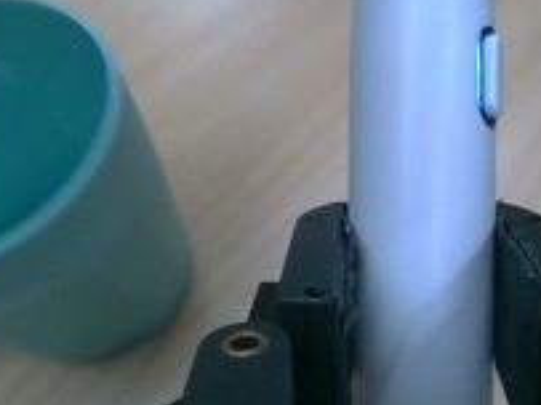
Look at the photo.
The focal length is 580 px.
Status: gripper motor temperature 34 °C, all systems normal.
1. Roughly how far is the silver-white handle seen at x=422, y=230 from pixel x=411, y=302 in the actual scene, in millimeters? A rough figure will do.
11
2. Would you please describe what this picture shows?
A black gripper holds a smooth, pale silver-white cylindrical object with a small button on its side, next to a teal cup-like container on a light wood-look surface.
3. Compare pixel x=411, y=302 with pixel x=326, y=102: which one is closer to the camera?
pixel x=411, y=302
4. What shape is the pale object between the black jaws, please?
A long, smooth cylinder
5. How far back from the lens is pixel x=270, y=331, in millimeters? A rough figure will do.
72
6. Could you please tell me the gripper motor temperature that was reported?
34 °C
7. Depth to the silver-white handle seen at x=422, y=230, please. Use millimeters. A rough figure will do.
86
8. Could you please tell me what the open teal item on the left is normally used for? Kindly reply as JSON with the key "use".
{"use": "holding drinks or small items"}
